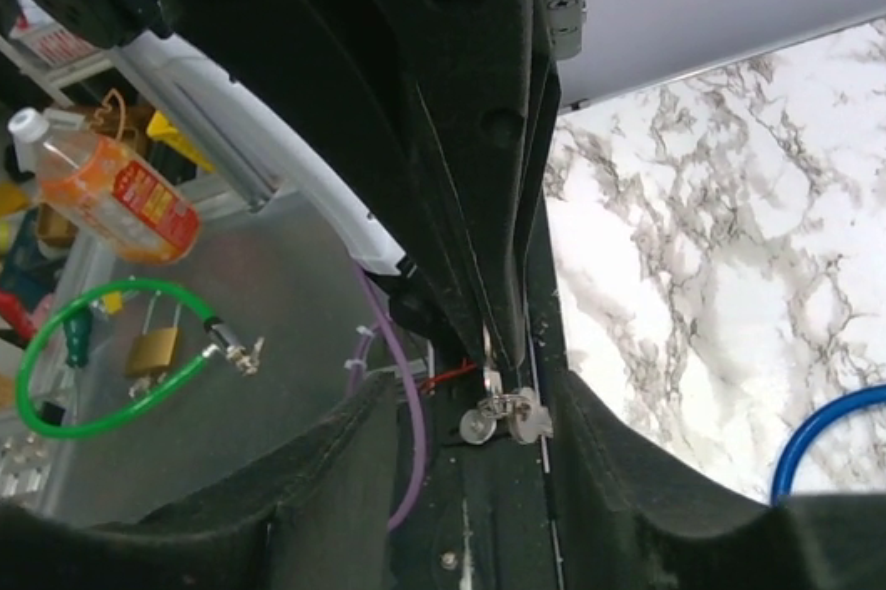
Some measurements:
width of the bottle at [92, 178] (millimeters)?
94 millimeters

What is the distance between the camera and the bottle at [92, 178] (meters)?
0.65 meters

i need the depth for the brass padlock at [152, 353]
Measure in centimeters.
67 centimeters

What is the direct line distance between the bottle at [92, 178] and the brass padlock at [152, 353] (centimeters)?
18 centimeters

